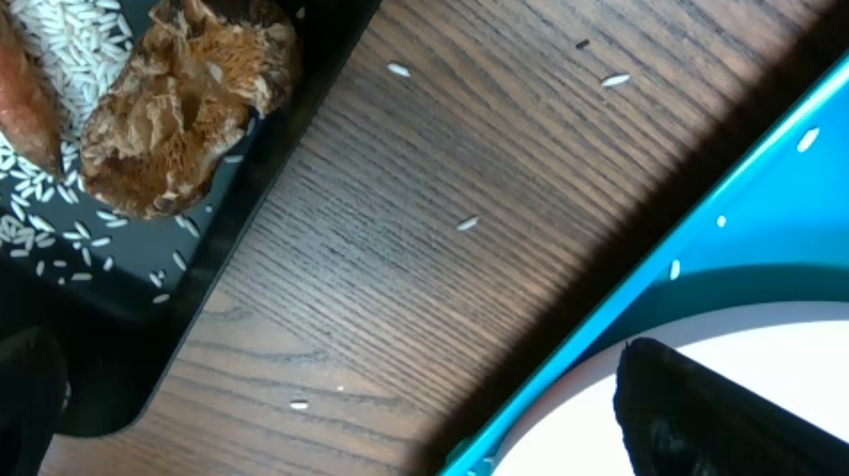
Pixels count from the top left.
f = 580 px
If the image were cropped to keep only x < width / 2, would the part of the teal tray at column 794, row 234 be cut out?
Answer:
yes
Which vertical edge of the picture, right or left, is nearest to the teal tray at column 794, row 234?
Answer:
right
